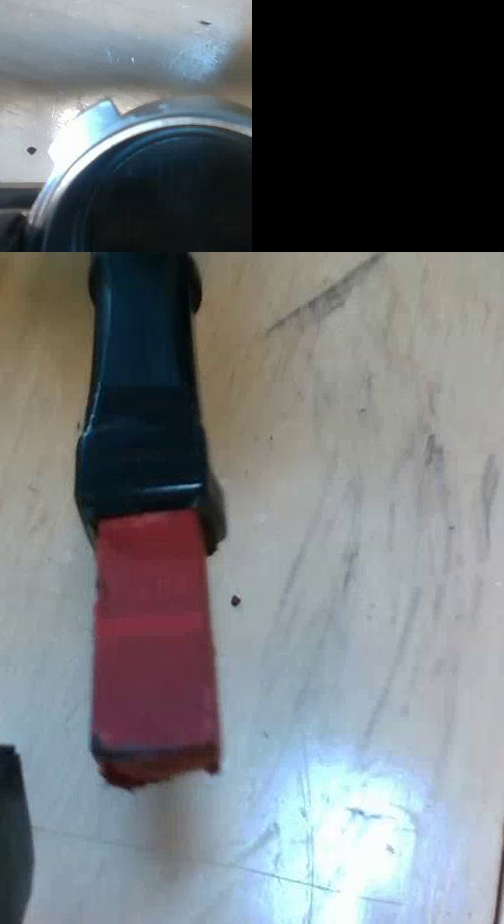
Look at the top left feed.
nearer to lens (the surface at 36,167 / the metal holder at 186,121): the metal holder at 186,121
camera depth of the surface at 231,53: 24 cm
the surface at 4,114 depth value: 27 cm
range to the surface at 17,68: 26 cm
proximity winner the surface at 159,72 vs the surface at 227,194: the surface at 227,194
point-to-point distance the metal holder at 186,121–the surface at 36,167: 17 cm
